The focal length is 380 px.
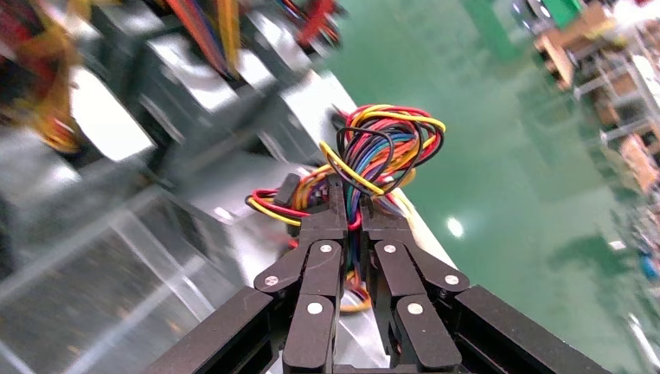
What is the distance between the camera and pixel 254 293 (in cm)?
9.6

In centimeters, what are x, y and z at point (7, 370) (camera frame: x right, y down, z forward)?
(-24.5, 13.9, 27.7)

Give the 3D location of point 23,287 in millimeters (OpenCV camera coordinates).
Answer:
(-250, 82, 300)

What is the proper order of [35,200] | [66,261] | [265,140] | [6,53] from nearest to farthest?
[6,53] → [35,200] → [66,261] → [265,140]

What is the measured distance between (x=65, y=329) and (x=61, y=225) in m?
0.110

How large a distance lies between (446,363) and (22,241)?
273 millimetres

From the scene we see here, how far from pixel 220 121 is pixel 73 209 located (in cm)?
13.3

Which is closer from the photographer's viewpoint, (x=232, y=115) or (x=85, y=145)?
(x=85, y=145)

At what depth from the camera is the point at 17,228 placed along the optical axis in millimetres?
215

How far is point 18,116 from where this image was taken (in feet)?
0.555

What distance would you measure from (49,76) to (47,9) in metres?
0.029

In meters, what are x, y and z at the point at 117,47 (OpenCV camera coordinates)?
(-0.160, -0.105, 0.283)

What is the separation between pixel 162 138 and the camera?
347 mm

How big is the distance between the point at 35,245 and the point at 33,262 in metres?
0.039

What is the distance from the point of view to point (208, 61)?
31.4cm

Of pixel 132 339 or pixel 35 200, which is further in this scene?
pixel 132 339

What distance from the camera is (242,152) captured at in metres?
0.399

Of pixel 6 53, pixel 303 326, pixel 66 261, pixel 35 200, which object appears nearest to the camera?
pixel 303 326

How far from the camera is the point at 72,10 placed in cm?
25.4

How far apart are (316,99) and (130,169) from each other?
0.193 metres

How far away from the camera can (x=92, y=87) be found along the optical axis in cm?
24.4

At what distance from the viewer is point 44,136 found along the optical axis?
0.194 meters
